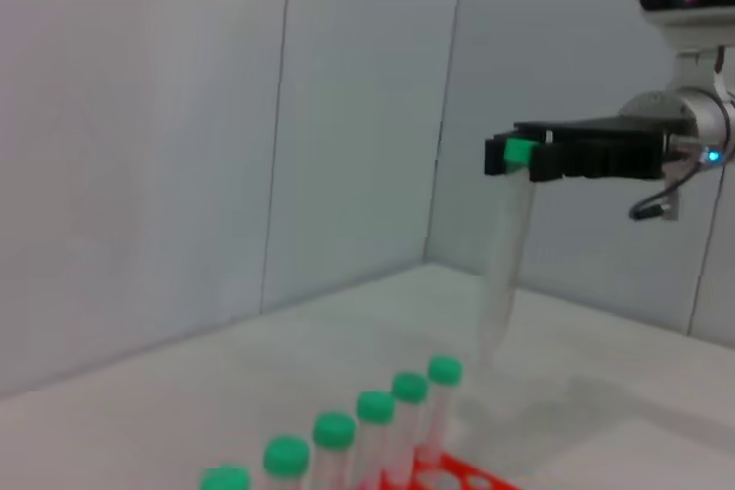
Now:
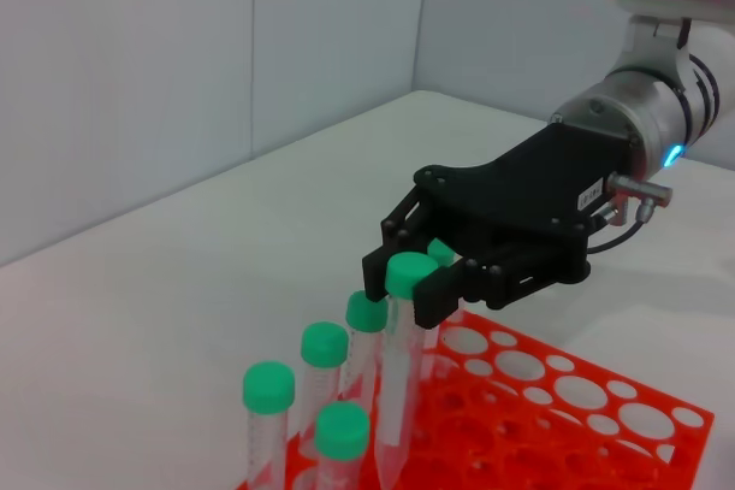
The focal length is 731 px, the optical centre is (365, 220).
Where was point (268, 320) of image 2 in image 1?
[253, 463]
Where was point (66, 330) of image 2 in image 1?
[56, 459]
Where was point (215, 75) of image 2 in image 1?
[232, 233]
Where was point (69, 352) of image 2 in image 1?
[54, 480]
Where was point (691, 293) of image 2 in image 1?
[688, 465]
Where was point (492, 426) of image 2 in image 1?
out of view
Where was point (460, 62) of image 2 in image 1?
[469, 238]
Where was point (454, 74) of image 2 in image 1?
[464, 249]
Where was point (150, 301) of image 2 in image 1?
[141, 438]
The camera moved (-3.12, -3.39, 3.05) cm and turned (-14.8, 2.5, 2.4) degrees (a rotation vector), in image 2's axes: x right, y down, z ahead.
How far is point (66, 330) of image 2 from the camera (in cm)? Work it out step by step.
Same point in image 1: (56, 459)
Lens distortion: small
Corrected for the turn = (56, 459) rotated by (14.8, -2.5, -2.4) degrees = (41, 277)
Shift in y = 277 − 330 = -53 px
Pixels from centre = 277 − 220 = 57 px
Depth = (focal length × move down − pixels from centre × move ahead) ÷ shift = (731 × (-3.39) − 57 × 3.05) ÷ (-53) = (-2478.09 − 173.85) ÷ (-53) = -2651.94 ÷ (-53) = 50.0 cm
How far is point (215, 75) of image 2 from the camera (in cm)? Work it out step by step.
Same point in image 1: (232, 233)
Lens distortion: small
Corrected for the turn = (232, 233) rotated by (14.8, -2.5, -2.4) degrees = (191, 47)
Shift in y = 47 − 75 = -28 px
Pixels from centre = 47 − 220 = -173 px
Depth = (focal length × move down − pixels from centre × move ahead) ÷ shift = (731 × (-3.39) − (-173) × 3.05) ÷ (-28) = (-2478.09 − (-527.65)) ÷ (-28) = -1950.44 ÷ (-28) = 69.7 cm
